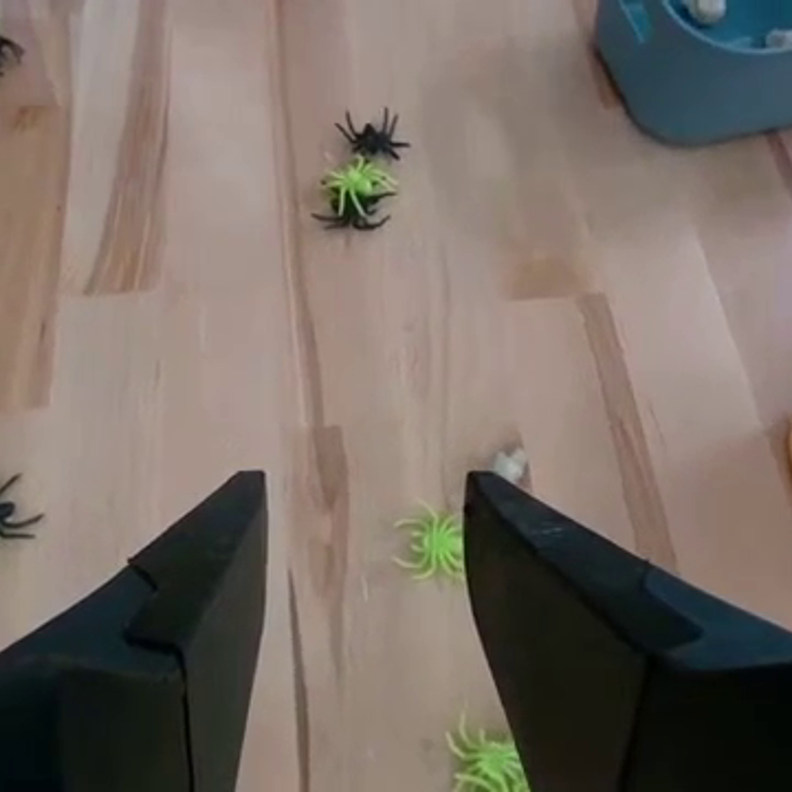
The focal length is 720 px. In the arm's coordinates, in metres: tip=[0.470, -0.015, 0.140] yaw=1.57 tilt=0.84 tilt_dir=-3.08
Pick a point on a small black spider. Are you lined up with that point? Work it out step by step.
Small black spider: at (372, 141)
Where the gripper would land if lowered straight down: (372, 642)
Offset right in the image ≈ 0.007 m
Offset up in the image ≈ 0.207 m
Image right, in the arm's axes = (cos(yaw), sin(yaw)) = (cos(1.57), sin(1.57)) = (0.001, 1.000)
Image up, in the arm's axes = (-sin(yaw), cos(yaw)) = (-1.000, 0.001)
Move = offset right × image right + offset up × image up = 0.007 × (0.001, 1.000) + 0.207 × (-1.000, 0.001) = (-0.207, 0.007) m
New position = tip + move = (0.470, -0.015) + (-0.207, 0.007) = (0.263, -0.008) m
Distance to move = √((-0.207)² + 0.007²) = 0.207 m
Lined up (within 0.02 m)? 0.207 ≥ 0.02, so no
